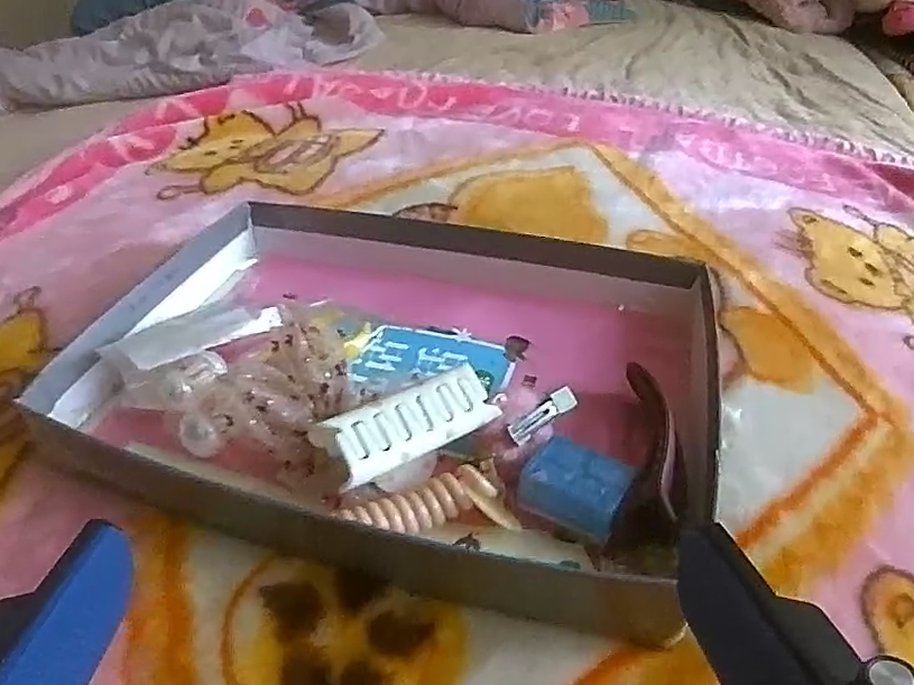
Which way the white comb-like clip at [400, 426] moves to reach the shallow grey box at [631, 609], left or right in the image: right.
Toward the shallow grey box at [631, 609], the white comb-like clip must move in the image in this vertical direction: down.
